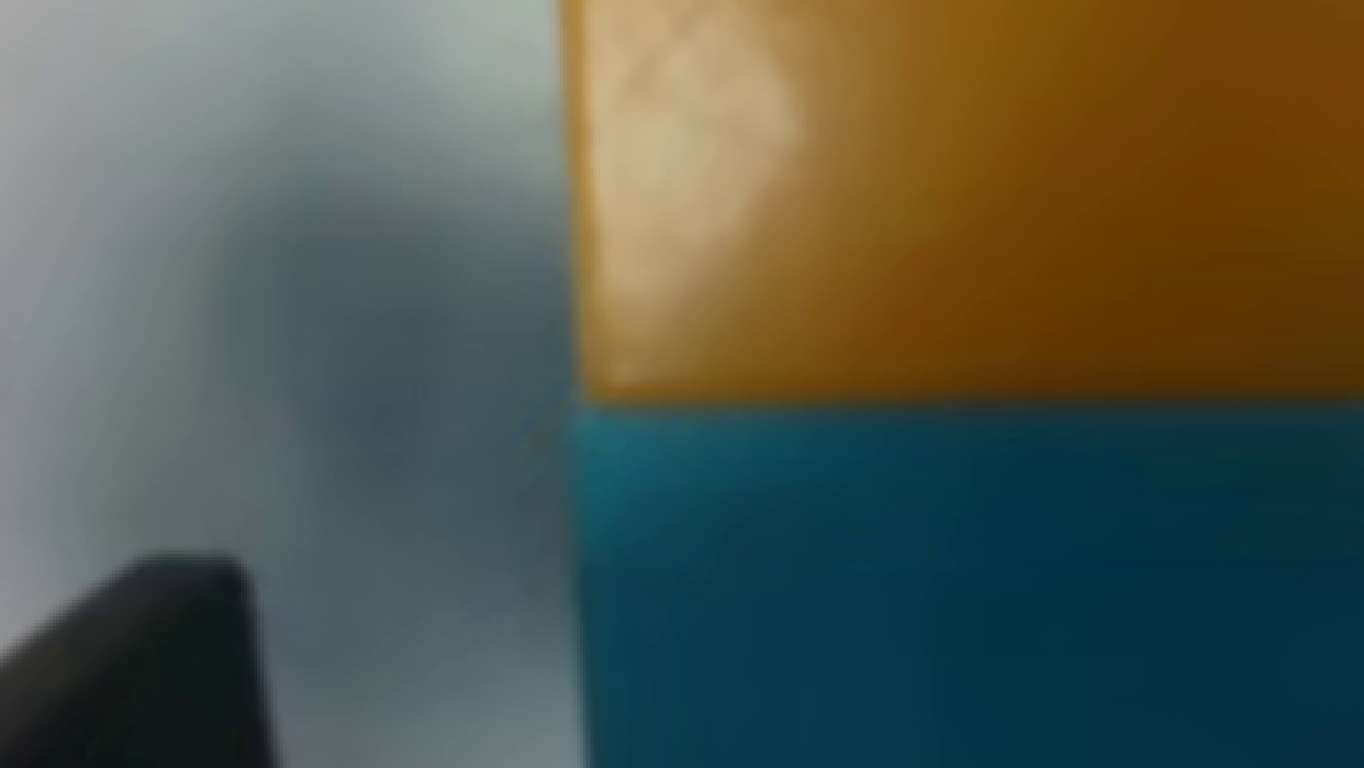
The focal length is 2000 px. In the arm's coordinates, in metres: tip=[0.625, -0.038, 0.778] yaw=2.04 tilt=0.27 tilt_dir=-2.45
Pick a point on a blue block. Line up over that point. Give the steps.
Blue block: at (1003, 654)
Going straight down, the gripper lands at: (984, 624)
Gap right in the picture ~ 0.000 m
Gap up in the picture ~ 0.004 m
Picture right, in the arm's axes = (cos(yaw), sin(yaw)) = (cos(2.04), sin(2.04)) = (-0.452, 0.892)
Picture up, in the arm's axes = (-sin(yaw), cos(yaw)) = (-0.892, -0.452)
Move = gap right * picture right + gap up * picture up = 0.000 * (-0.452, 0.892) + 0.004 * (-0.892, -0.452) = (-0.004, -0.002) m
Target = tip + move = (0.625, -0.038) + (-0.004, -0.002) = (0.621, -0.040) m
Length of the move = sqrt((-0.004)**2 + (-0.002)**2) = 0.004 m
Lined up already (within 0.02 m)? 0.004 < 0.02, so yes
